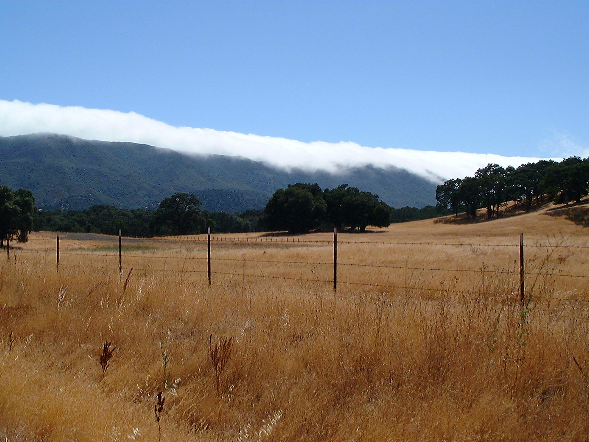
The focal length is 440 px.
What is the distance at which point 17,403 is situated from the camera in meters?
3.89

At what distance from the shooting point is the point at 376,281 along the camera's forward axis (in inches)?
505

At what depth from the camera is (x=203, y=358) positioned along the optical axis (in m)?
5.41

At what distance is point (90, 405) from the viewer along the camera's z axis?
13.0ft

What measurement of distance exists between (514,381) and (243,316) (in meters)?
4.11

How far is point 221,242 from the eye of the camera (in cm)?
5127

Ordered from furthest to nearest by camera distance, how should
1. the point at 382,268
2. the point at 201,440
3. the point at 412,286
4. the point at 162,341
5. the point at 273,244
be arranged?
the point at 273,244, the point at 382,268, the point at 412,286, the point at 162,341, the point at 201,440

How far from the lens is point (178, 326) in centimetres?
692

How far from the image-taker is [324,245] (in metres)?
44.5

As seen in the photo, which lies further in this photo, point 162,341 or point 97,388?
point 162,341

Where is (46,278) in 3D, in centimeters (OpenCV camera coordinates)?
(-531, 124, 924)

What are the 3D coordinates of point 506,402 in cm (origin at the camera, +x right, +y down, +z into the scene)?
(211, 181, 438)

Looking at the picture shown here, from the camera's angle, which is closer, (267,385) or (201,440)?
(201,440)

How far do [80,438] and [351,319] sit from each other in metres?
3.97

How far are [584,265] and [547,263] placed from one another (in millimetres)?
3719

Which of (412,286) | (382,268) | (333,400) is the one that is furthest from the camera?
(382,268)

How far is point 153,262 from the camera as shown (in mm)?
21390

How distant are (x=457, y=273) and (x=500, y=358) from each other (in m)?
9.94

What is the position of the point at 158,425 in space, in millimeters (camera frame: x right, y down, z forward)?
(-1174, 1764, 3747)

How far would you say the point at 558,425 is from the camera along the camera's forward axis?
4055 mm

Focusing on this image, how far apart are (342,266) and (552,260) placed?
726 centimetres

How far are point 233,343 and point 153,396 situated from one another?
4.28 ft

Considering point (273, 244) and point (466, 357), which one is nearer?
point (466, 357)
